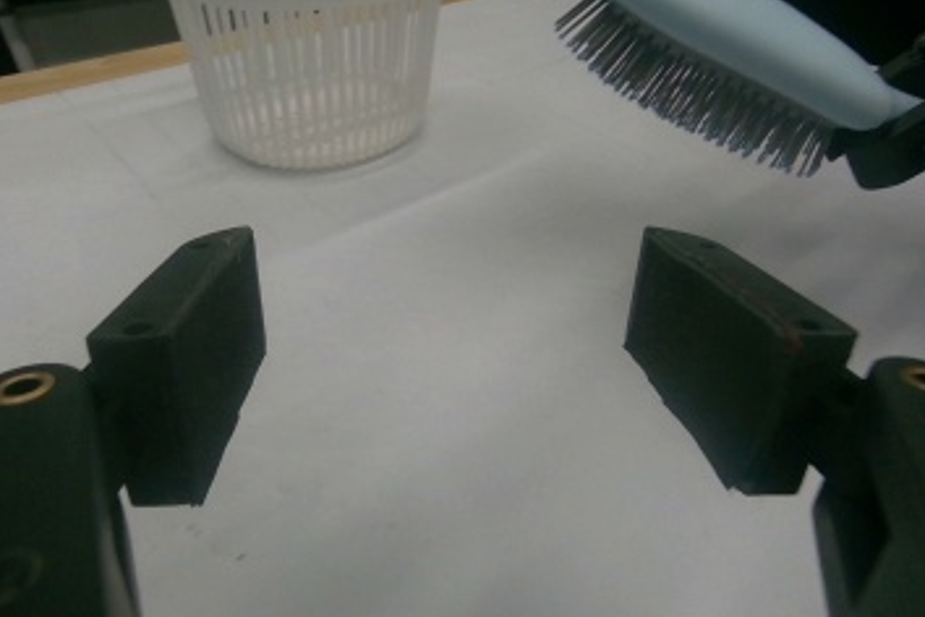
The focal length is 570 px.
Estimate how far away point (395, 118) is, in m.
0.30
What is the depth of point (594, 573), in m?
0.15
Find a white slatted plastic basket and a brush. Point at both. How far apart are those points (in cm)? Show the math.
White slatted plastic basket: at (312, 58), depth ≈ 25.6 cm
Brush: at (717, 56), depth ≈ 18.3 cm
Difference across the image ≈ 14.8 cm
Depth difference = 25.6 - 18.3 = 7.3 cm
Total distance = sqrt(difference across the image^2 + depth difference^2) = sqrt(14.8^2 + 7.3^2) = 16.5 cm
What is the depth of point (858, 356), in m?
0.22
